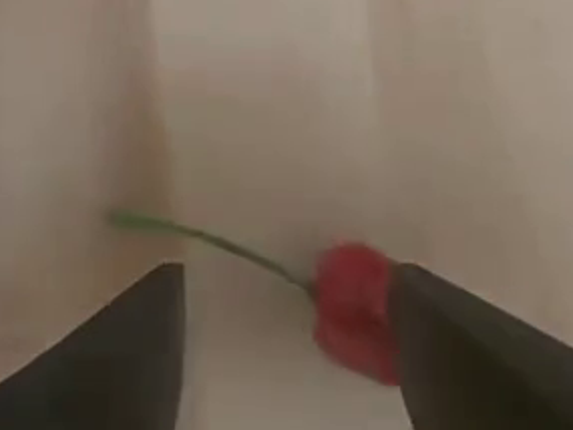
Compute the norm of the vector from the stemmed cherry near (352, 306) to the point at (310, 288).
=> I'd say 9 millimeters.
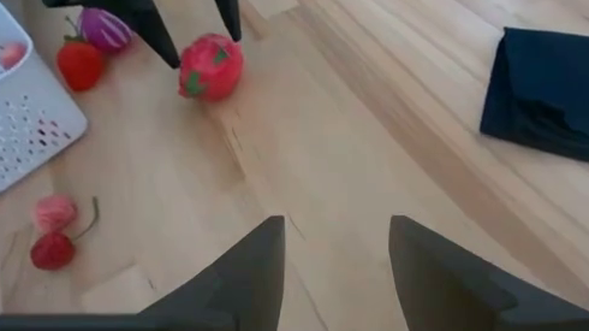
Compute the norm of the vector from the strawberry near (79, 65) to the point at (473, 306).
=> I'd say 397 millimeters.
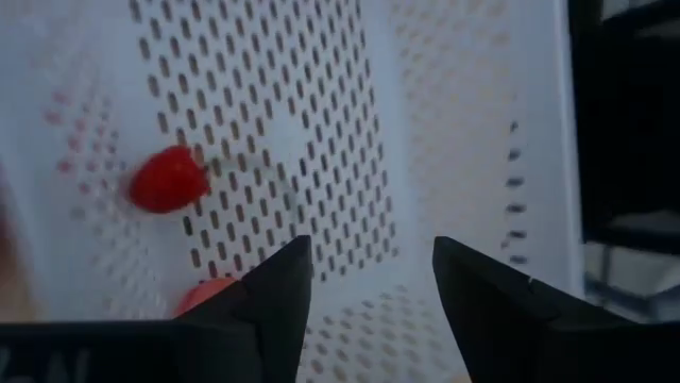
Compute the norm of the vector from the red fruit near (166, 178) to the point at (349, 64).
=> I'd say 107 millimeters.
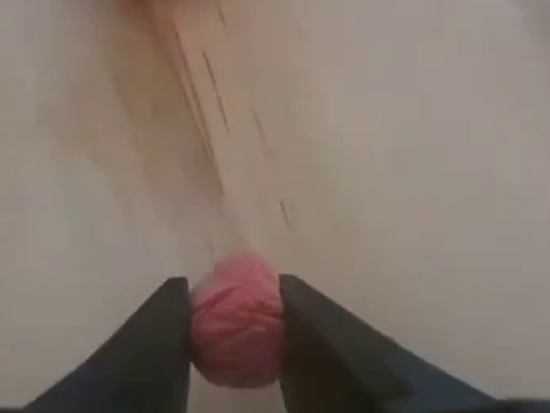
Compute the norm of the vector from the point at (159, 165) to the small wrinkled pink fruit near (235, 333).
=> I'd say 76 millimeters.
